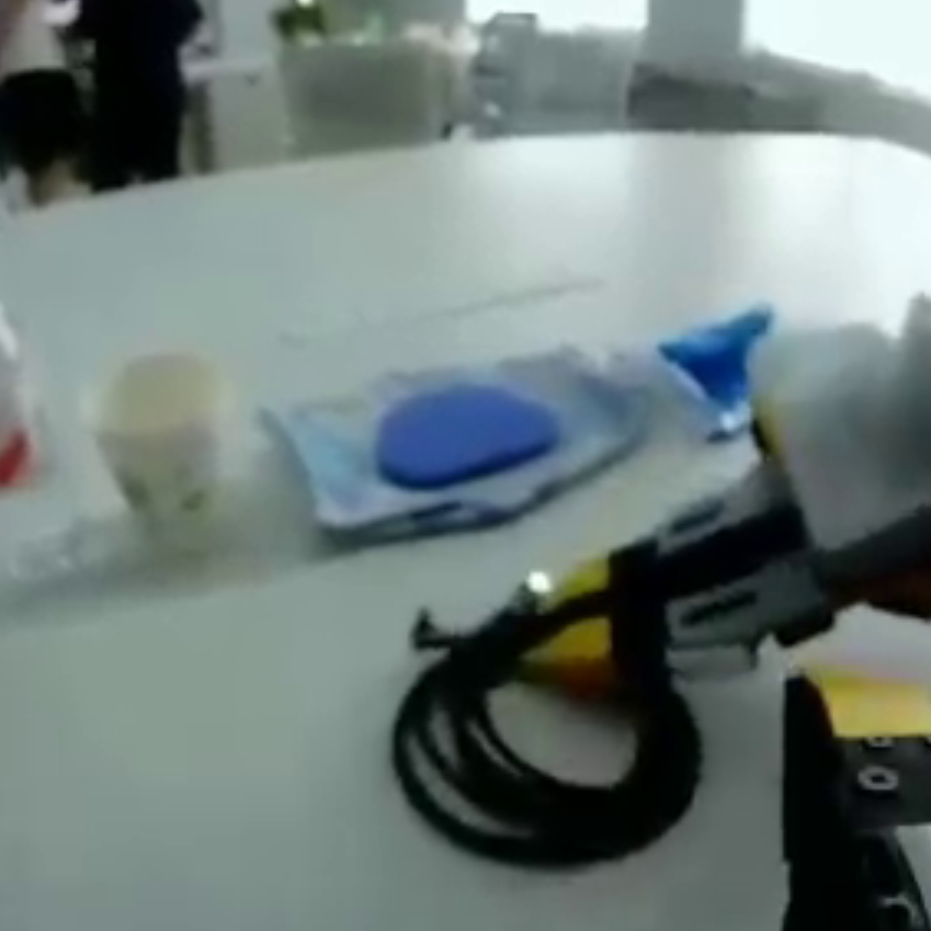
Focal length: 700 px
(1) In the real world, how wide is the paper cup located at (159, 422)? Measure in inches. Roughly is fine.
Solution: 2 inches
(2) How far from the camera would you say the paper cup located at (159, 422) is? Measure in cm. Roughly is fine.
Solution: 29 centimetres
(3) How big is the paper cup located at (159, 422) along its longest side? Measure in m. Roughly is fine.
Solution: 0.09 metres
